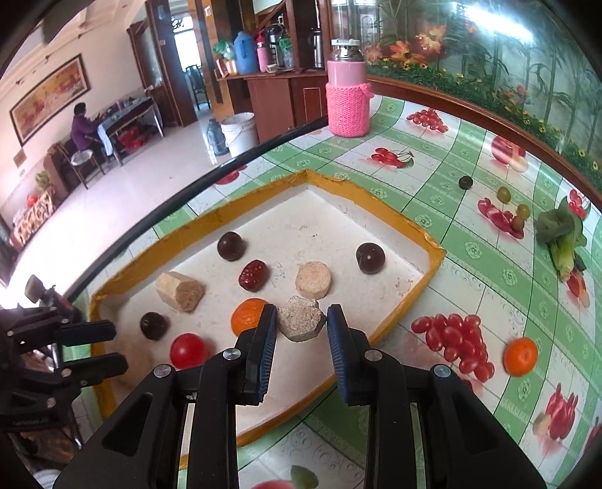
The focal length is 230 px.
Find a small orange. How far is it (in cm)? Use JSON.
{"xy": [245, 316], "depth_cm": 15.8}
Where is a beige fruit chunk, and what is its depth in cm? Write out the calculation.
Position in the image: (301, 319)
Opposite edges: (279, 329), (318, 308)
Span in the image = sqrt((318 - 279)**2 + (329 - 308)**2) = 44 px
Actual span ~ 2.3 cm
Distance = focal length * actual span / span in the image = 230 * 2.3 / 44 = 12.0 cm
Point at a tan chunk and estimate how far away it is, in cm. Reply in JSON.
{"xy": [178, 291], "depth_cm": 17.7}
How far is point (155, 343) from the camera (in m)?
0.17
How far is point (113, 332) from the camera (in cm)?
13.5
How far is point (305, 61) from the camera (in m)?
1.11
